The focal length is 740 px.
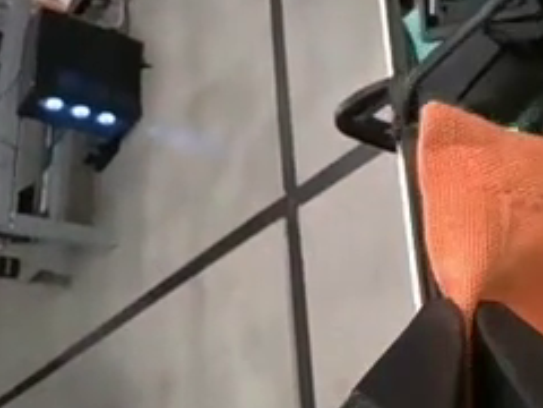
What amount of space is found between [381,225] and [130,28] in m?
2.624

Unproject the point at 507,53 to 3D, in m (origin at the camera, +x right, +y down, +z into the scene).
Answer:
(0.108, -0.069, 0.321)

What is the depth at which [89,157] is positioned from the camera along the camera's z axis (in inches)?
162.67

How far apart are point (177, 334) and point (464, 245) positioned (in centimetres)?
297.5

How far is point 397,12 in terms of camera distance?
70.5 cm

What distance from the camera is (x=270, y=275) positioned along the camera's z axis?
254.9 cm

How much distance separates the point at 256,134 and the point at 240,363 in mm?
850

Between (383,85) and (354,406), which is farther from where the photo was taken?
(383,85)

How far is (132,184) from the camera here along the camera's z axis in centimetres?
374.2

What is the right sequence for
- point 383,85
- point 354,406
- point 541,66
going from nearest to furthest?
1. point 354,406
2. point 541,66
3. point 383,85

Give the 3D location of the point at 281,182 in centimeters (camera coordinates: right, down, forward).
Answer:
(4.7, -7.5, 261.2)

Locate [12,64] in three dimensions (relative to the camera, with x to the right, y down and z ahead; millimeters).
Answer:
(-1267, -695, 3935)

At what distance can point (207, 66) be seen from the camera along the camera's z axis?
10.881 ft

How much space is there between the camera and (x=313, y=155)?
2.490 meters

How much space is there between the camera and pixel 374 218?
84.42 inches

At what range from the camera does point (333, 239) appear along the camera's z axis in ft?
7.529

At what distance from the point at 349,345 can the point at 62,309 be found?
244.1 centimetres

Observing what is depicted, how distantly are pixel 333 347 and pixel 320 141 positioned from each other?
0.697 m

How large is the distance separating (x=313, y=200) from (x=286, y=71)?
574 millimetres

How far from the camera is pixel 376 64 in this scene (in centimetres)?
229.3

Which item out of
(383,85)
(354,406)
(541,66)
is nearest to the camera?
(354,406)
